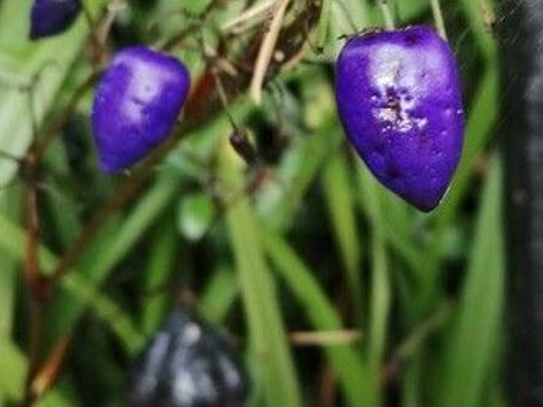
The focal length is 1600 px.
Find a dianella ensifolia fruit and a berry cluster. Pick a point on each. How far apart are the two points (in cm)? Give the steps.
Dianella ensifolia fruit: pixel (404, 110), depth ≈ 14.0 cm
Berry cluster: pixel (368, 71), depth ≈ 14.0 cm
Difference in the image plane ≈ 0.5 cm
Depth difference = 14.0 - 14.0 = 0.0 cm
Distance = √(difference in the image plane² + depth difference²) = √(0.5² + 0.0²) = 0.5 cm
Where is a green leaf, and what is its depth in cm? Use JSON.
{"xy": [263, 320], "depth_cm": 24.1}
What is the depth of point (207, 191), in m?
0.23
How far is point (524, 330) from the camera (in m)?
0.24
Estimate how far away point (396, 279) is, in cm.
26.0
